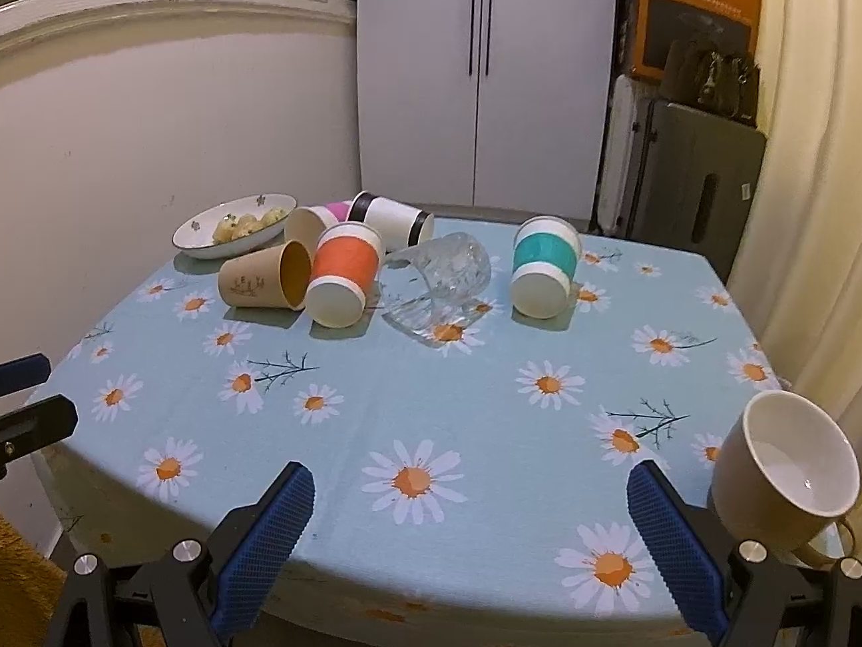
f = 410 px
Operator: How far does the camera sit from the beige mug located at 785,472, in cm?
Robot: Estimated at 22.3 cm.
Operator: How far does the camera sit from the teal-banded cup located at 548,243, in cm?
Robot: Estimated at 38.5 cm.
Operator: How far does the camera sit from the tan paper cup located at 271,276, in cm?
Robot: Estimated at 34.9 cm.
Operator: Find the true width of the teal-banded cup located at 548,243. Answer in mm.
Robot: Close to 60 mm.
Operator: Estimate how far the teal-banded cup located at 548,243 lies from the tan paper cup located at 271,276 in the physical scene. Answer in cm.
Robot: ~26.8 cm
